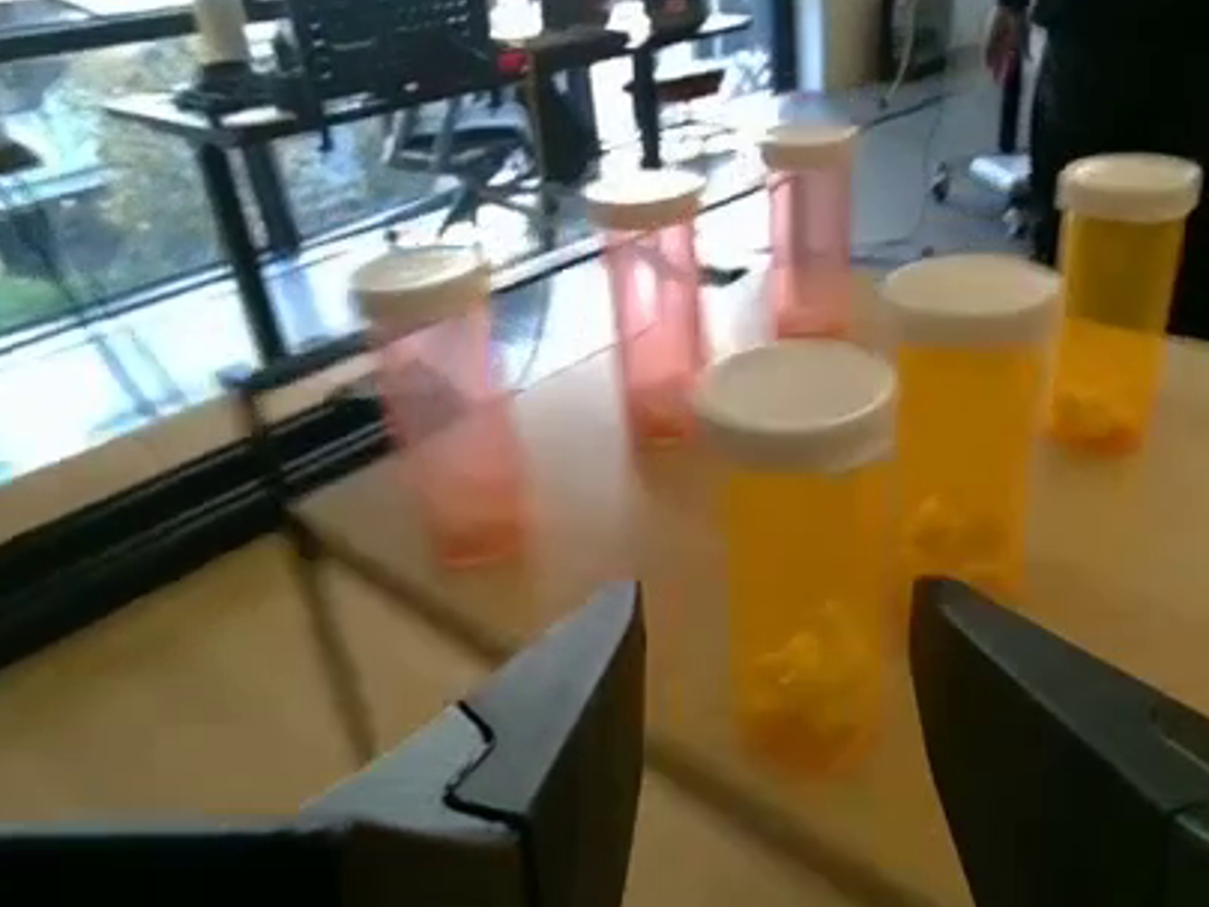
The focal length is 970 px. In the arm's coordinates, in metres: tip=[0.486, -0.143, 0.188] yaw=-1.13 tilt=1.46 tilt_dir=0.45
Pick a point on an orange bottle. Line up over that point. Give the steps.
Orange bottle: pixel (803, 552)
Going straight down, the gripper lands at: (810, 892)
Error right in the picture: about 0.003 m
Error up in the picture: about 0.023 m
Picture right, in the arm's axes = (cos(yaw), sin(yaw)) = (cos(-1.13), sin(-1.13)) = (0.427, -0.904)
Picture up, in the arm's axes = (-sin(yaw), cos(yaw)) = (0.904, 0.427)
Move = error right * picture right + error up * picture up = 0.003 * (0.427, -0.904) + 0.023 * (0.904, 0.427) = (0.022, 0.007) m
Goal = tip + move = (0.486, -0.143) + (0.022, 0.007) = (0.508, -0.136) m
Distance to move = sqrt(0.022^2 + 0.007^2) = 0.023 m
Already lined up (within 0.02 m)? 0.023 >= 0.02, so no
